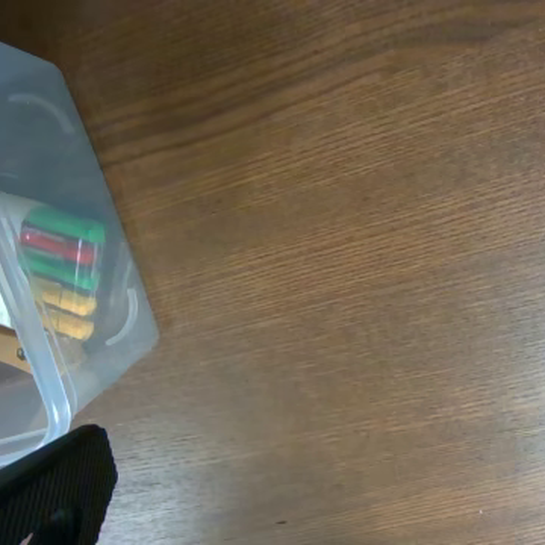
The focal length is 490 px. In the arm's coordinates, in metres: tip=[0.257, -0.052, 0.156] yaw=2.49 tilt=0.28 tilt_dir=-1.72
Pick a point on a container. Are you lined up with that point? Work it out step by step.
Container: at (14, 317)
Going straight down, the gripper lands at: (386, 279)
Gap right in the picture ~ -0.132 m
Gap up in the picture ~ 0.001 m
Picture right, in the arm's axes = (cos(yaw), sin(yaw)) = (cos(2.49), sin(2.49)) = (-0.795, 0.606)
Picture up, in the arm's axes = (-sin(yaw), cos(yaw)) = (-0.606, -0.795)
Move = gap right * picture right + gap up * picture up = -0.132 * (-0.795, 0.606) + 0.001 * (-0.606, -0.795) = (0.104, -0.081) m
Target = tip + move = (0.257, -0.052) + (0.104, -0.081) = (0.361, -0.133) m
Distance to move = sqrt(0.104**2 + (-0.081)**2) = 0.132 m
Lined up (within 0.02 m)? 0.132 >= 0.02, so no
